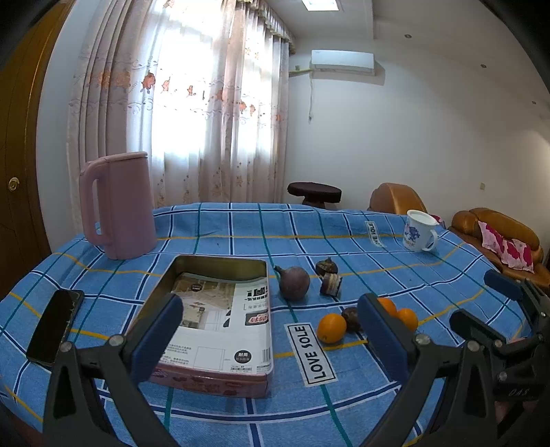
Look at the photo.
Can you tell how far the point at (424, 157) is from the camera? Answer in m.
About 1.95 metres
What's the depth of the point at (245, 76) in this frame? Answer in m.
About 1.48 metres
What's the 3D distance the point at (424, 316) to the point at (245, 76)? Answer in m.
About 2.02 metres
How far is the point at (362, 400) located from the point at (124, 323)? Answer in m.
About 0.31 metres
Can you tell me whether the point at (124, 323) or the point at (175, 185) is closer to the camera?
The point at (124, 323)
I want to know how far the point at (175, 185) is from the point at (287, 106). Answer in m.
About 1.84 metres
Work out how far the point at (424, 316) is from the camera's viewpoint. Answer in m.
About 0.25 metres
What's the z-distance of the point at (362, 400) from the camera? Answer in m.
About 0.15 metres
